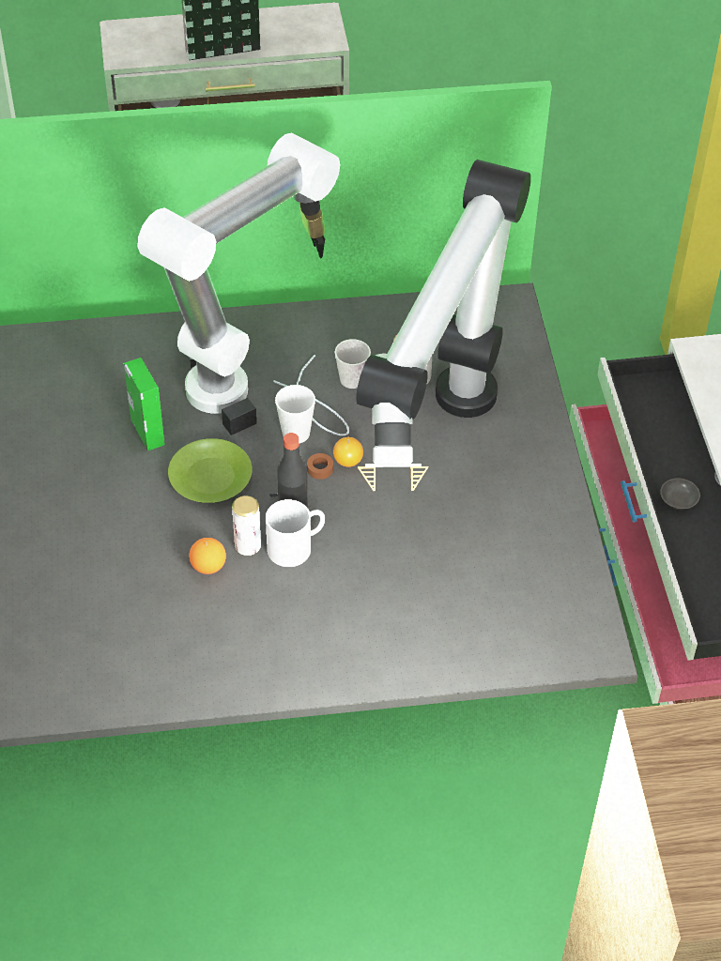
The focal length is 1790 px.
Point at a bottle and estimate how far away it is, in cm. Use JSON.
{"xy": [292, 472], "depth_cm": 354.9}
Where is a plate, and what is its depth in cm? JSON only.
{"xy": [209, 470], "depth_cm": 374.6}
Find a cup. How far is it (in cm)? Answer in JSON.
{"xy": [296, 410], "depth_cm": 381.1}
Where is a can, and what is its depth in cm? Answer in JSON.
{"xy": [246, 526], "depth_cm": 353.1}
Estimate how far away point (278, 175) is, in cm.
361.1
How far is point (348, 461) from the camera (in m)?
3.727
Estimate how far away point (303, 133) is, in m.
3.797
